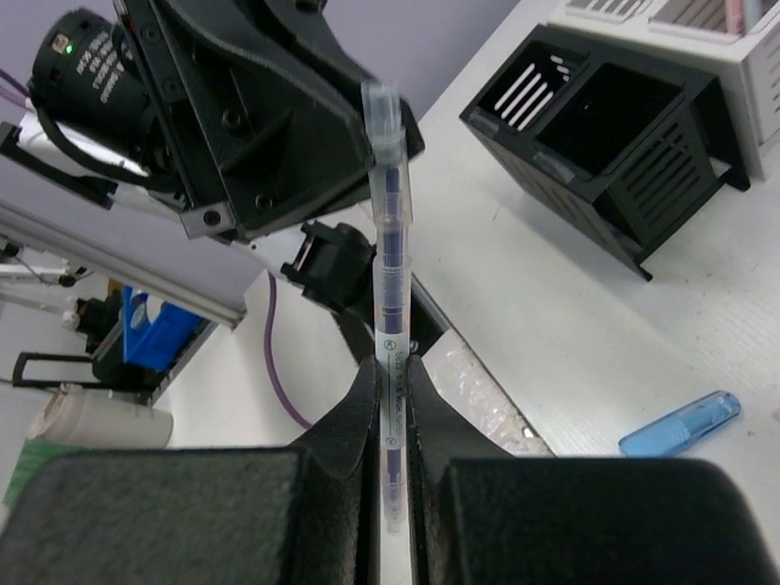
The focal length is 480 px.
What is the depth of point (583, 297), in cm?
43.6
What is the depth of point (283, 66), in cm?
12.4
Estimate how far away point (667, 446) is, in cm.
33.6
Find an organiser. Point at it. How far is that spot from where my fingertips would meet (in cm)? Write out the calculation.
Where the fingertips would meet: pixel (395, 357), depth ≈ 14.9 cm
Organiser: pixel (613, 134), depth ≈ 40.5 cm
Ahead = object depth - fingertip depth = 40.5 - 14.9 = 25.6 cm
Right of the fingertips ≈ 18.4 cm
Down from the fingertips ≈ -15.9 cm
Total distance = √(ahead² + right² + down²) = √(25.6² + 18.4² + (-15.9)²) = 35.3 cm
